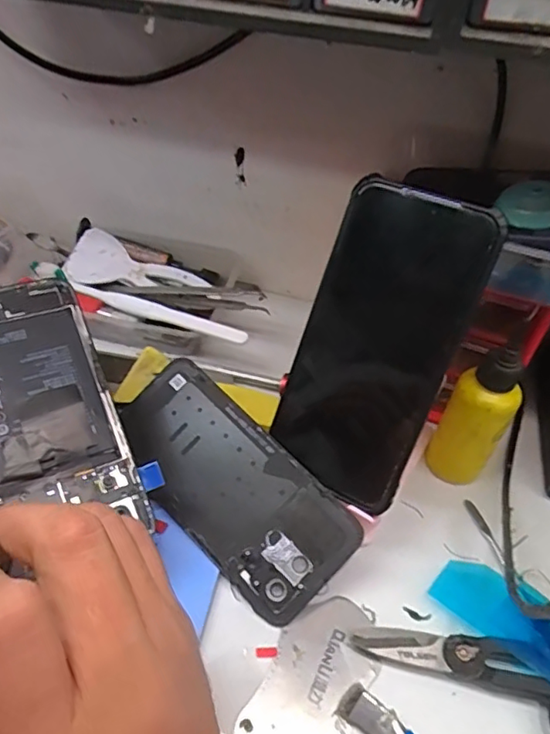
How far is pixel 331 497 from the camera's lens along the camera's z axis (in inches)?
12.25

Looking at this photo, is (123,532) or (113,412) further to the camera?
(113,412)

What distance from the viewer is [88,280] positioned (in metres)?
0.46

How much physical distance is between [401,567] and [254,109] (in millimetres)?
320

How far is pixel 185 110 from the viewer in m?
0.42

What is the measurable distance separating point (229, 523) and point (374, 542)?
0.09 metres

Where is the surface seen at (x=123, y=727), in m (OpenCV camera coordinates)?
(-0.037, 0.089, 0.136)

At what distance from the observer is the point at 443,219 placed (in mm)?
277

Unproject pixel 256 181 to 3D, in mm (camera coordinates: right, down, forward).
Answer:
(-14, -140, 433)

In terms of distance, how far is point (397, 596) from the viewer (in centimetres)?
31.5

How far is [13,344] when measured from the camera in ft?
0.99

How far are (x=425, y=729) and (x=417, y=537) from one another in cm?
10.3

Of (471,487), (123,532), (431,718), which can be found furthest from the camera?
(471,487)

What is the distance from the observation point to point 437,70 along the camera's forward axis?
36.0 cm

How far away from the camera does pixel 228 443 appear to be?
330mm

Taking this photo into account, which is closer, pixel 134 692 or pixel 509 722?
pixel 134 692

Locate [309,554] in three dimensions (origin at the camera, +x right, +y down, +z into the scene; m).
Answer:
(0.018, 0.101, 0.305)

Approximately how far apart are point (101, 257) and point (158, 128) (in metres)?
0.11

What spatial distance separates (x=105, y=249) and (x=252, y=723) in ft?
1.17

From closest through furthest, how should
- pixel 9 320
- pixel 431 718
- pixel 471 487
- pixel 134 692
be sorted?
pixel 134 692 < pixel 431 718 < pixel 9 320 < pixel 471 487

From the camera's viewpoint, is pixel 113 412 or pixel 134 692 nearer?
pixel 134 692

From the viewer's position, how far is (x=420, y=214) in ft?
0.92

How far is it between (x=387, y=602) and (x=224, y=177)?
1.058ft
